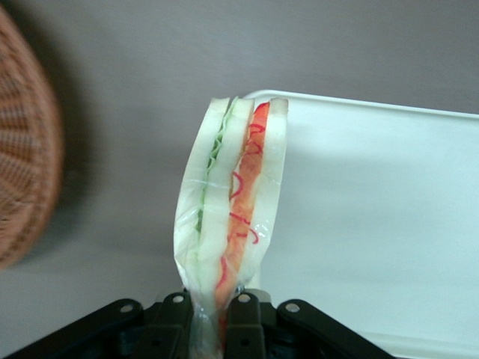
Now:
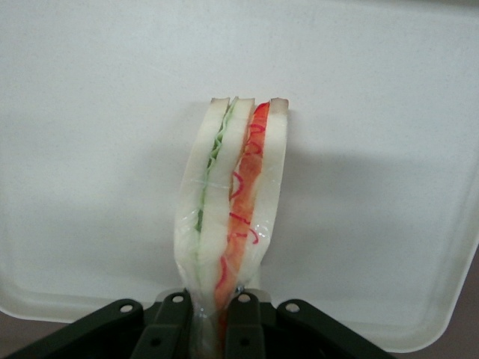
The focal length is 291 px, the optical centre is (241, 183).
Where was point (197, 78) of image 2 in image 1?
[398, 175]
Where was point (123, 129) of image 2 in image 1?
[338, 206]
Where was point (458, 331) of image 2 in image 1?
out of view
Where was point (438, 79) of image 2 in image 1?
out of view
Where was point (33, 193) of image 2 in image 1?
hidden
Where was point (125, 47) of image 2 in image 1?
[350, 154]
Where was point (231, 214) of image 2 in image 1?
moved
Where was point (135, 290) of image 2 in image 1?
hidden
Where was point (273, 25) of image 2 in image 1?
[458, 141]
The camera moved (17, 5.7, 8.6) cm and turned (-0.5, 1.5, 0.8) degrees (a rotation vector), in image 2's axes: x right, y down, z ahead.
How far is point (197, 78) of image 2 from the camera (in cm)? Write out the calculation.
Match in image 1: (398, 175)
Lens distortion: small
With the camera's turn undone = (398, 175) rotated by (0.5, -1.5, -0.8) degrees = (388, 170)
Parallax in x = 388 - 197 = 191 px
Pixels from centre = 388 - 241 = 147 px
Depth = (focal length · move right - pixels from centre · move ahead) / parallax = (291 · 17 - 147 · 8.6) / 191 = (4947 - 1264.2) / 191 = 3682.8 / 191 = 19.3 cm
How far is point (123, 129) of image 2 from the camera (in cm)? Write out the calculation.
Match in image 1: (338, 206)
Lens distortion: small
With the camera's turn undone = (338, 206) rotated by (0.5, -1.5, -0.8) degrees = (330, 202)
Parallax in x = 330 - 123 = 207 px
Pixels from centre = 330 - 241 = 89 px
Depth = (focal length · move right - pixels from centre · move ahead) / parallax = (291 · 17 - 89 · 8.6) / 207 = (4947 - 765.4) / 207 = 4181.6 / 207 = 20.2 cm
